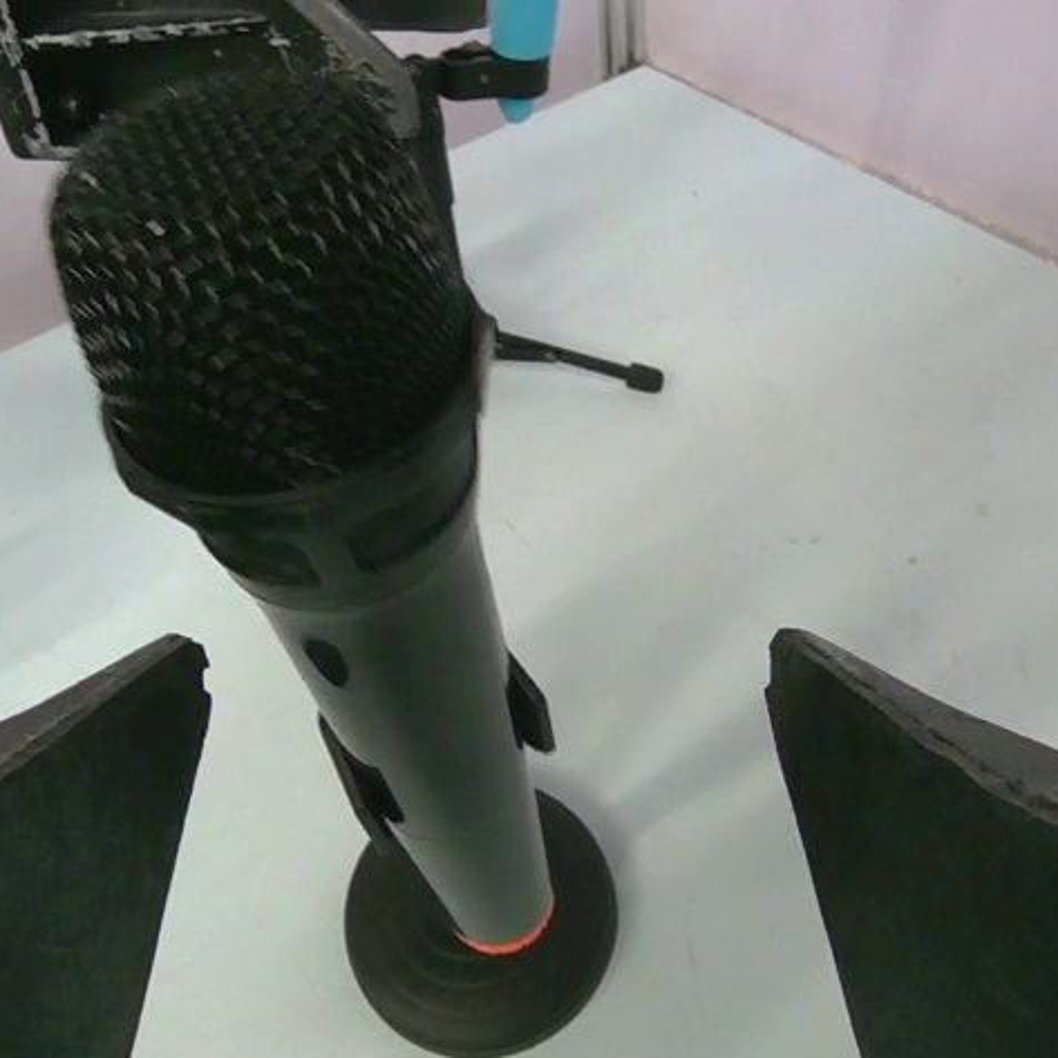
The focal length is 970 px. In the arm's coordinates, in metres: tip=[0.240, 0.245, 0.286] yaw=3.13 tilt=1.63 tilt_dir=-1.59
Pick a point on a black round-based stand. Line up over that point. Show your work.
Black round-based stand: pixel (408, 996)
Where the gripper would land: (485, 651)
Error right in the image ≈ -0.065 m
Error up in the image ≈ 0.033 m (measured parallel to the ground, though from here the point appears below the landing spot)
Image right, in the arm's axes = (cos(yaw), sin(yaw)) = (cos(3.13), sin(3.13)) = (-1.000, 0.012)
Image up, in the arm's axes = (-sin(yaw), cos(yaw)) = (-0.012, -1.000)
Move = error right × image right + error up × image up = -0.065 × (-1.000, 0.012) + 0.033 × (-0.012, -1.000) = (0.065, -0.034) m
Goal = tip + move = (0.240, 0.245) + (0.065, -0.034) = (0.305, 0.211) m
Distance to move = √(0.065² + (-0.034)²) = 0.073 m
Lined up already (within 0.02 m)? 0.073 ≥ 0.02, so no
